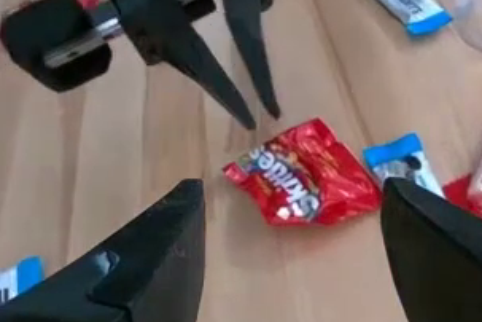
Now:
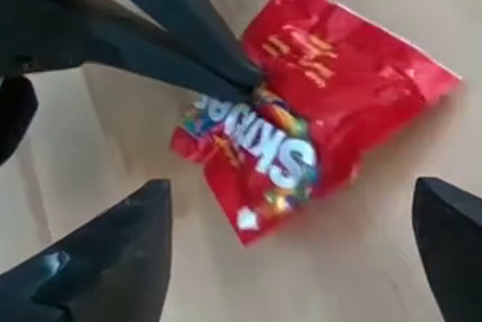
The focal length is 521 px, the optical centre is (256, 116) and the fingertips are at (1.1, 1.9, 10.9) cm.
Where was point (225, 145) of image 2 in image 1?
[261, 181]
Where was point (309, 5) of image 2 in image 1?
[325, 135]
